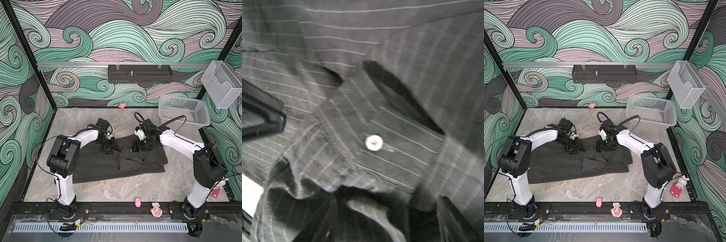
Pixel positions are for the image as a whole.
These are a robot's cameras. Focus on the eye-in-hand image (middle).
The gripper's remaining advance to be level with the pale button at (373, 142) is 1.8 inches.
